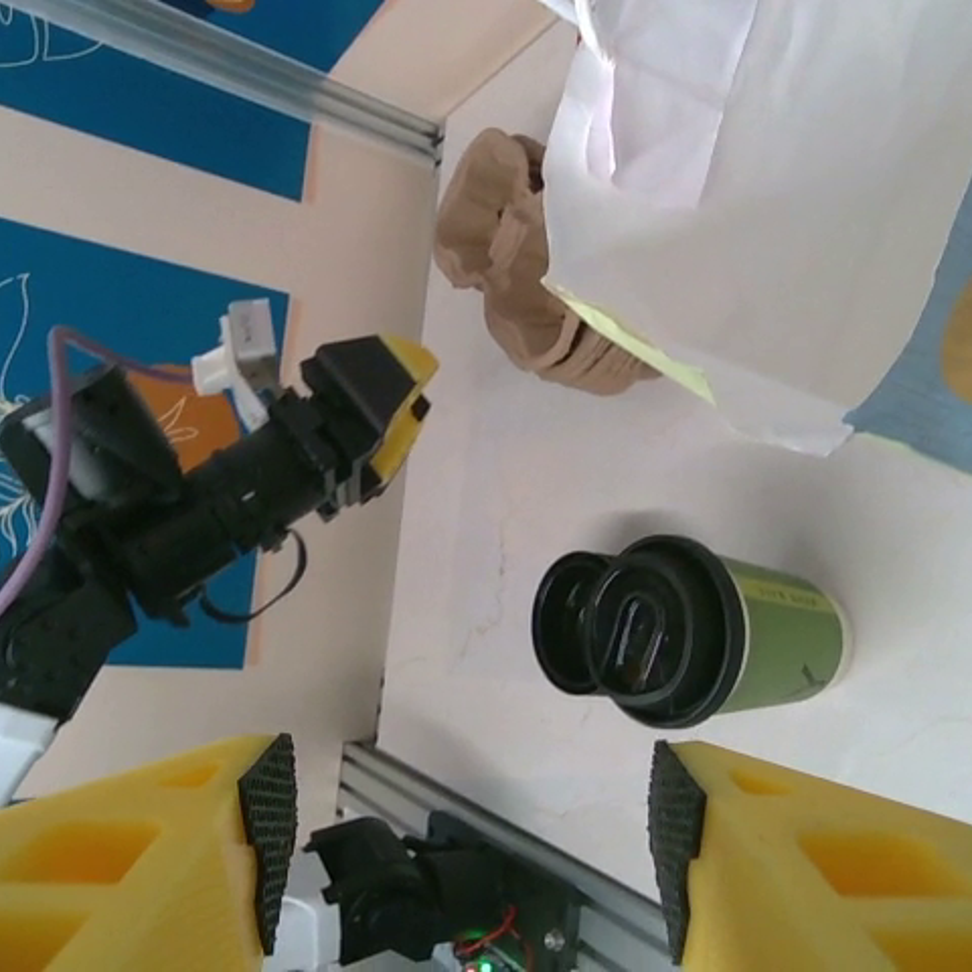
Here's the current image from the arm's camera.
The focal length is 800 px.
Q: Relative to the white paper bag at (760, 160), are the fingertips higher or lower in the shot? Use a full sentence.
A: In the shot, the fingertips appear lower than the white paper bag at (760, 160).
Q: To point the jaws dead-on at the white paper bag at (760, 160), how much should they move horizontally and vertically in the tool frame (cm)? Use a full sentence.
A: The alignment correction needed for the white paper bag at (760, 160) in the gripper's own frame is 8.1 cm right and 5.4 cm up.
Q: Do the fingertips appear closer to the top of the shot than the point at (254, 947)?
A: Yes.
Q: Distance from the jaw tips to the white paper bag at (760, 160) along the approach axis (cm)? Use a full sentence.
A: Ignoring sideways offset, the white paper bag at (760, 160) is ahead of the fingertips along the tool axis by 17.3 cm.
